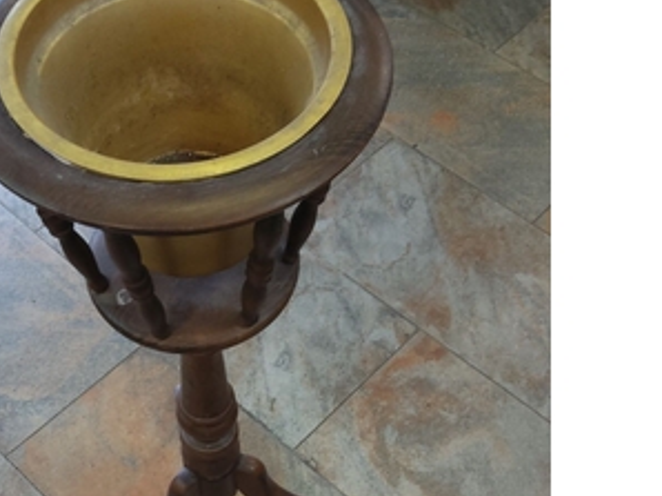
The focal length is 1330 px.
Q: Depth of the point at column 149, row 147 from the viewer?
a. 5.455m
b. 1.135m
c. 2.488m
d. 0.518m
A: b
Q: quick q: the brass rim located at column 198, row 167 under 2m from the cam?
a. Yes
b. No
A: a
